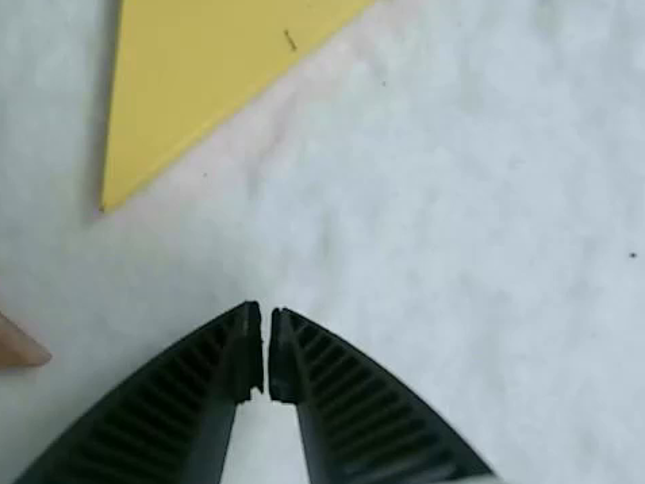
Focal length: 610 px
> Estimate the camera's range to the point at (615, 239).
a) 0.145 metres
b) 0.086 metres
a
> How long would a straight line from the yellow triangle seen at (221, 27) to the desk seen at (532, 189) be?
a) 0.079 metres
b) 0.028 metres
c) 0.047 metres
a
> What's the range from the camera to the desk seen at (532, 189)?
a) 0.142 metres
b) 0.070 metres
a
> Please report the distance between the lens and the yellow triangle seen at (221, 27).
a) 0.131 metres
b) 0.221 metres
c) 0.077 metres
a
